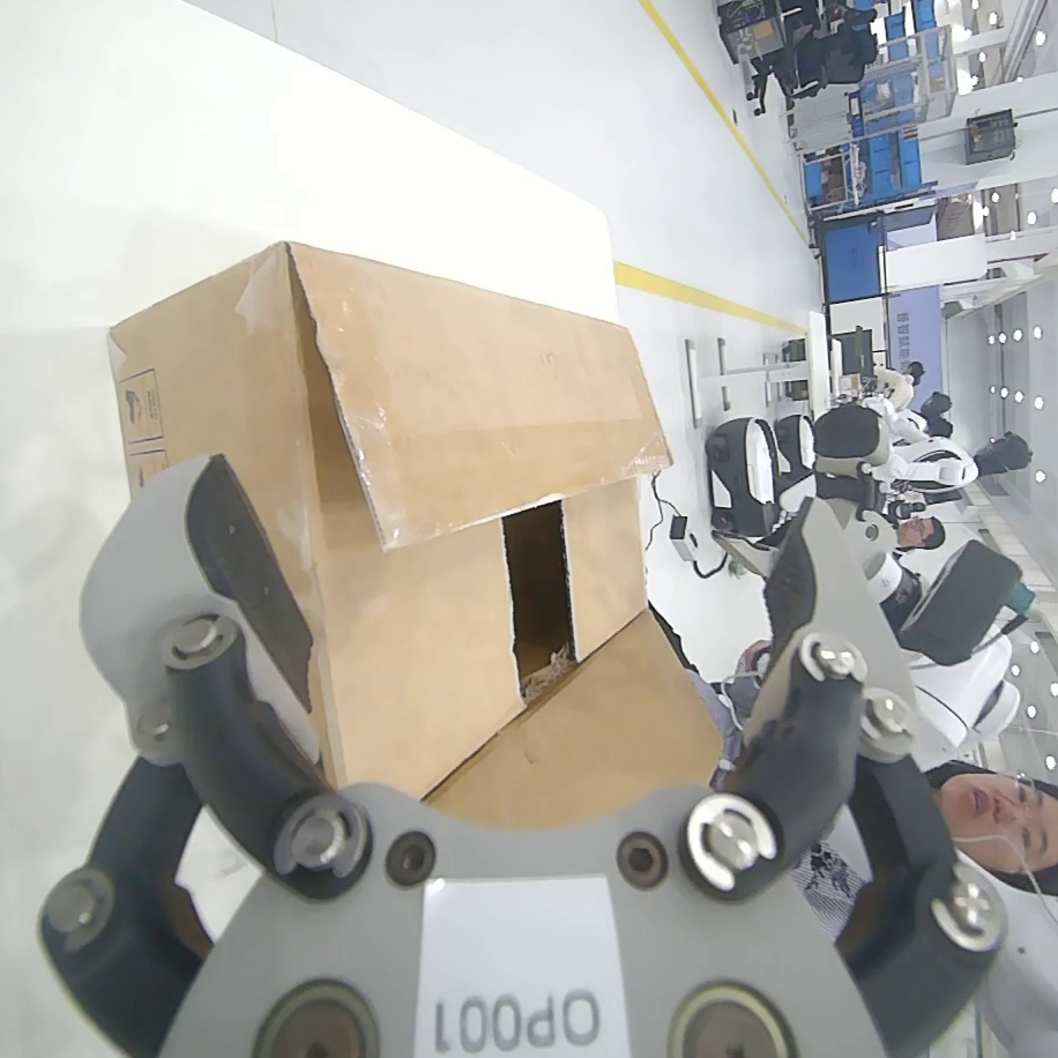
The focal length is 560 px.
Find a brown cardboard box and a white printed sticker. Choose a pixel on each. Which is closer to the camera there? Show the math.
Brown cardboard box: pixel (436, 451), depth ≈ 23.1 cm
White printed sticker: pixel (518, 963), depth ≈ 5.2 cm
Comparison: 5.2 < 23.1
Closer: white printed sticker
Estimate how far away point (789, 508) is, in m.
3.404
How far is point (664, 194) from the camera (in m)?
2.970
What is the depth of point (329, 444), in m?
0.207
